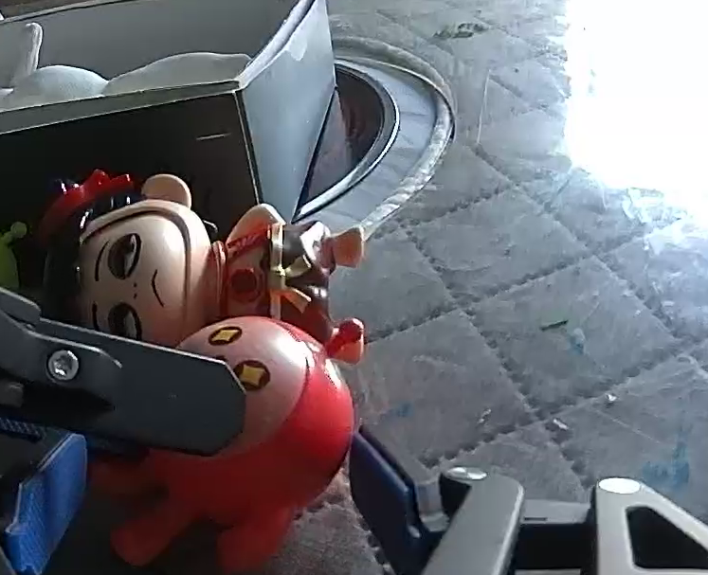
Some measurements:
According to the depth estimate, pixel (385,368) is 0.211 m from the camera.
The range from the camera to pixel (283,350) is 0.145 m.
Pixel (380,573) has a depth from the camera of 0.157 m.
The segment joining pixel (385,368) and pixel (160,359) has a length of 0.097 m.
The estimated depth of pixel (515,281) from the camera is 0.235 m.
